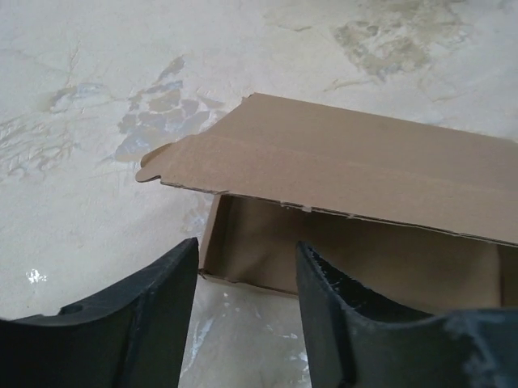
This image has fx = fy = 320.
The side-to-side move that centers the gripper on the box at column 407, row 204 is 52 mm to the right.
